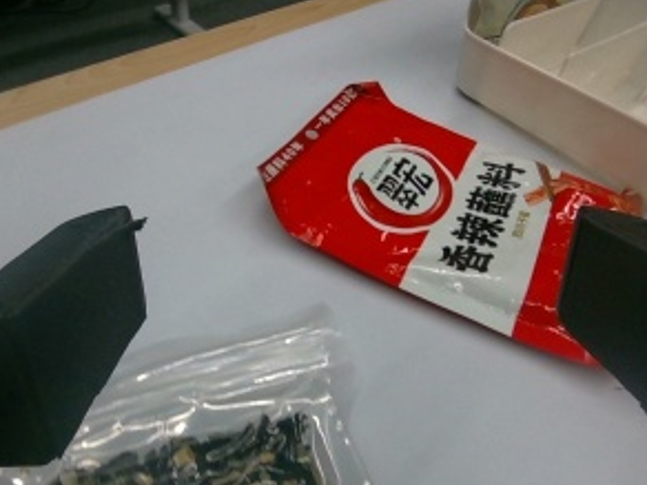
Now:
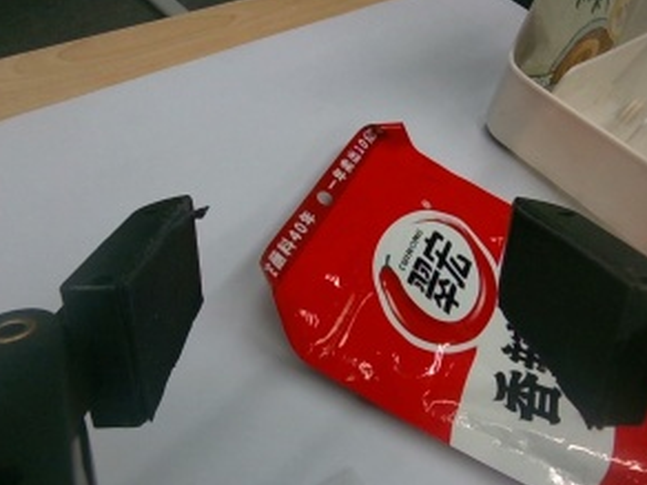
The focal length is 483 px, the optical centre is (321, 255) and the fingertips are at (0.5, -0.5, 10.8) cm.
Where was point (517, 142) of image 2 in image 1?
[481, 94]
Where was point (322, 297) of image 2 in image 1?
[306, 197]
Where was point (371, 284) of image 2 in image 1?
[345, 190]
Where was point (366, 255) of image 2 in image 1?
[343, 172]
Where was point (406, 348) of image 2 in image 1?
[371, 230]
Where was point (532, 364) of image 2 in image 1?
[474, 240]
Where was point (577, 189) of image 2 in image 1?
[532, 125]
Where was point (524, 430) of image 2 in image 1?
[457, 276]
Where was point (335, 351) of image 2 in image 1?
[315, 230]
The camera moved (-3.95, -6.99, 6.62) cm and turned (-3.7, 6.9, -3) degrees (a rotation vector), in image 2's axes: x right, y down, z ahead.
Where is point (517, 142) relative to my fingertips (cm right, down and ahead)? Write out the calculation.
In image 1: (481, 94)
Lens distortion: small
Corrected for the turn = (481, 94) rotated by (3.7, -6.9, 3) degrees = (430, 72)
Parallax in x = 430 - 517 = -87 px
Pixels from centre = 430 - 321 = 109 px
Depth = (focal length · move right - pixels from centre · move ahead) / parallax = (483 · (-3.95) - 109 · 6.62) / (-87) = (-1907.85 - 721.58) / (-87) = -2629.43 / (-87) = 30.2 cm
Right of the camera = (x - centre x) · depth / focal length = (517 - 321) · 30.2 / 483 = 12.3 cm
Down from the camera = (y - centre y) · depth / focal length = (142 - 255) · 30.2 / 483 = -7.1 cm
From the fingertips = (right, down, depth) - fingertips = (12.3, -7.1, 30.2) - (0.5, -0.5, 10.8) = (11.8, -6.6, 19.4) cm
Between the fingers? no
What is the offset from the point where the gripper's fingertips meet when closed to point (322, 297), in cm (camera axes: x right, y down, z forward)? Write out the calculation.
In image 1: (306, 197)
Lens distortion: small
Corrected for the turn = (306, 197) rotated by (3.7, -6.9, 3) degrees = (251, 162)
Parallax in y = 162 - 297 = -135 px
Pixels from centre = 162 - 255 = -93 px
Depth = (focal length · move down - pixels from centre · move ahead) / parallax = (483 · (-6.99) - (-93) · 6.62) / (-135) = (-3376.17 - (-615.66)) / (-135) = -2760.51 / (-135) = 20.4 cm
Right of the camera = (x - centre x) · depth / focal length = (322 - 321) · 20.4 / 483 = 0.0 cm
Down from the camera = (y - centre y) · depth / focal length = (297 - 255) · 20.4 / 483 = 1.8 cm
From the fingertips = (right, down, depth) - fingertips = (0.0, 1.8, 20.4) - (0.5, -0.5, 10.8) = (-0.5, 2.3, 9.6) cm
Between the fingers? no
